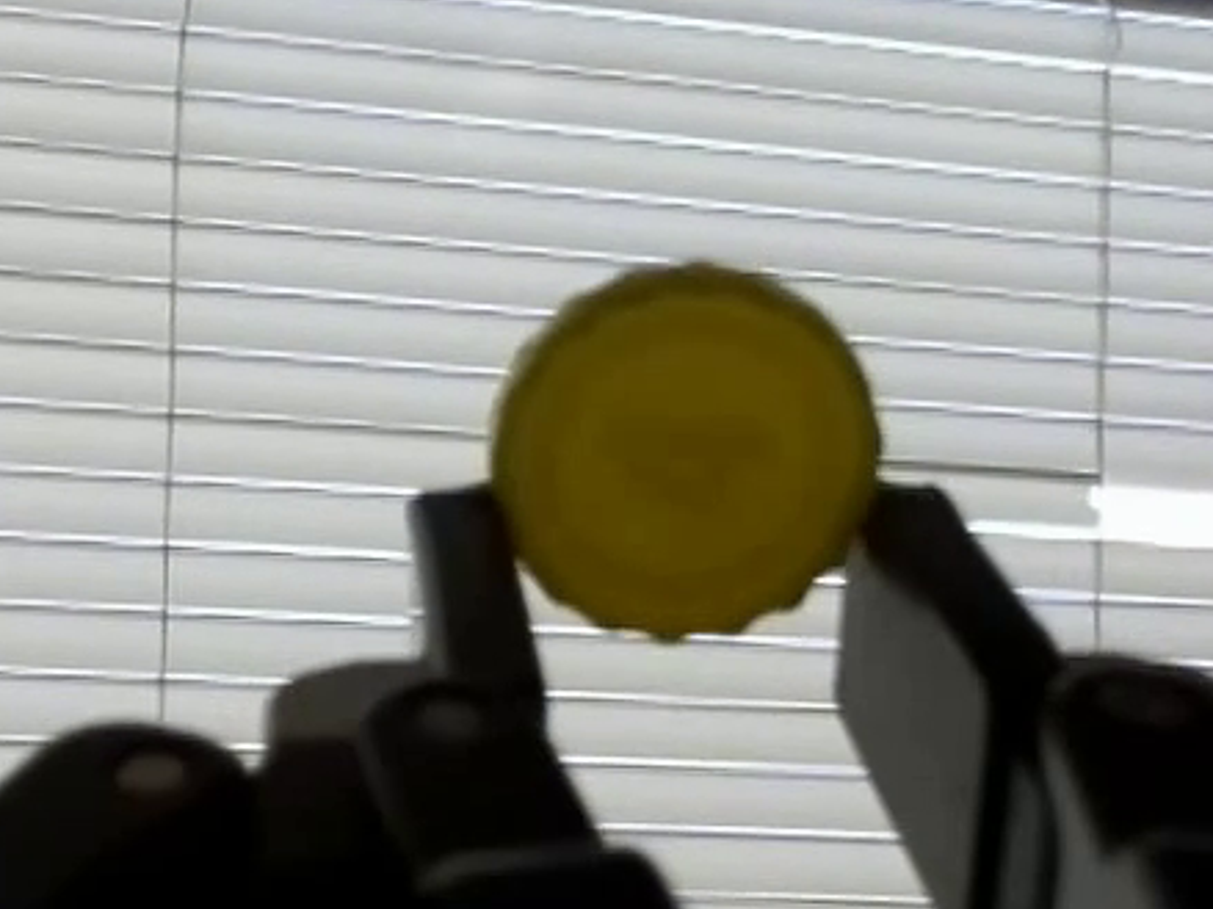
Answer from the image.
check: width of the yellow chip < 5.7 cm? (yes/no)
Yes
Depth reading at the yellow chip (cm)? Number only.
15.7
